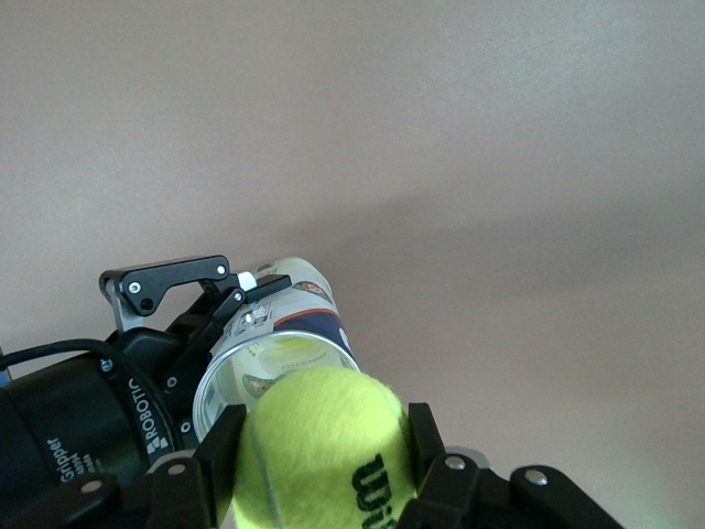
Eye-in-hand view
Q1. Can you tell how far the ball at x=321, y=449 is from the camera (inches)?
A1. It's roughly 4.7 in from the lens.

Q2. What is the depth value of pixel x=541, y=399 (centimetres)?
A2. It's 46.8 cm away.

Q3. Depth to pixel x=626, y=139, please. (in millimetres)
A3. Close to 387 mm.

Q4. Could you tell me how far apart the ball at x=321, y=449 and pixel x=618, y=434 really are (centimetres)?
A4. Straight line: 48.6 cm.

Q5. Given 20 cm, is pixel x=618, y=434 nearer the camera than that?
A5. no

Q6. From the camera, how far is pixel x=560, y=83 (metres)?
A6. 0.379 m, roughly.

